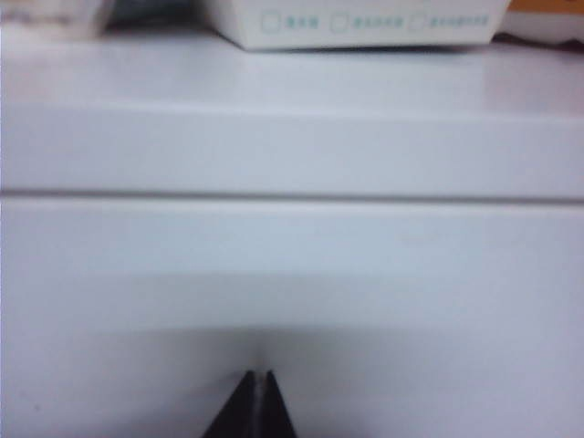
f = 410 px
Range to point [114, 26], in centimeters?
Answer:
18.2 centimeters
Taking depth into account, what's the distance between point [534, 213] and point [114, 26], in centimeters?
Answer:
18.1 centimeters
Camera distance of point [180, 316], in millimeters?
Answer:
102 millimeters
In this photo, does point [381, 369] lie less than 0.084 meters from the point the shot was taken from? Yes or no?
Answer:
no
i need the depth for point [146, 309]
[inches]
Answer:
4.0 inches
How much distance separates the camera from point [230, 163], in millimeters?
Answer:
86 millimeters
